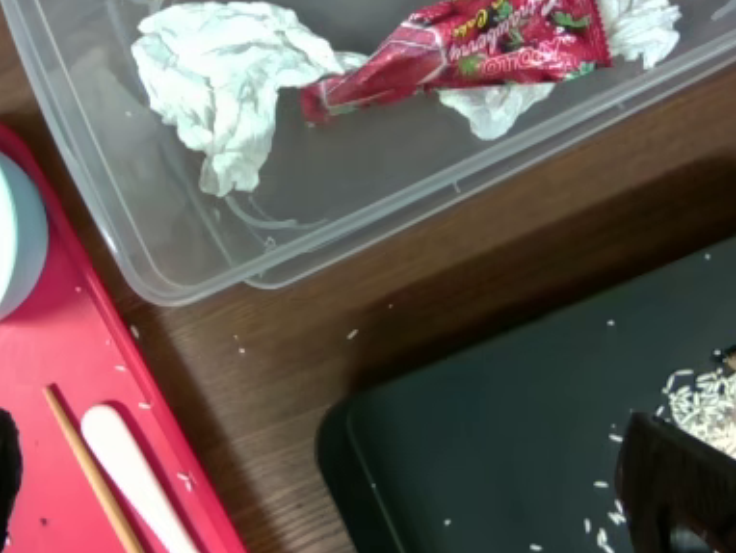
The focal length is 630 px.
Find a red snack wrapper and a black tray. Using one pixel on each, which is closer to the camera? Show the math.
Red snack wrapper: at (513, 33), depth ≈ 27.0 cm
Black tray: at (467, 451), depth ≈ 29.9 cm
Depths: 27.0 < 29.9
Answer: red snack wrapper
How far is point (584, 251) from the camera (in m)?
0.29
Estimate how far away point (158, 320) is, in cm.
32.5
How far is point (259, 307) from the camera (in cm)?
31.8
